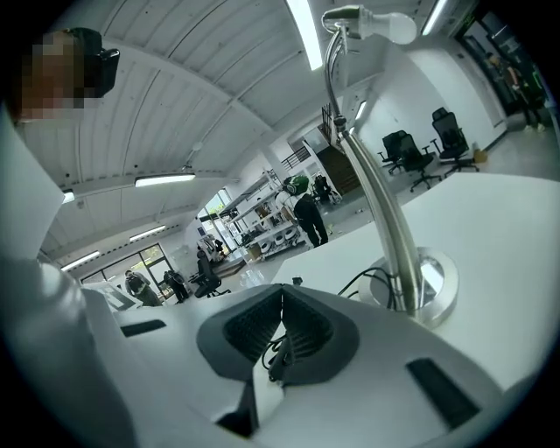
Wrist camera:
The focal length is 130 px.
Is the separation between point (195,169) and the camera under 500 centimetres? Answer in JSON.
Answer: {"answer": true}
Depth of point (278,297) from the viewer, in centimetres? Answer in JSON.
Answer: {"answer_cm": 9.2}
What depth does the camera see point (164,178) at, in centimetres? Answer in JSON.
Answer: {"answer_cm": 174.8}
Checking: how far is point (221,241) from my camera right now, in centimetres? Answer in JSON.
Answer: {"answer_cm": 443.0}
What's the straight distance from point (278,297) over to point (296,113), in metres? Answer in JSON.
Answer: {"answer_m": 3.550}
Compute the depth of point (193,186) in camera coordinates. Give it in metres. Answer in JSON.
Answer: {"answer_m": 3.173}
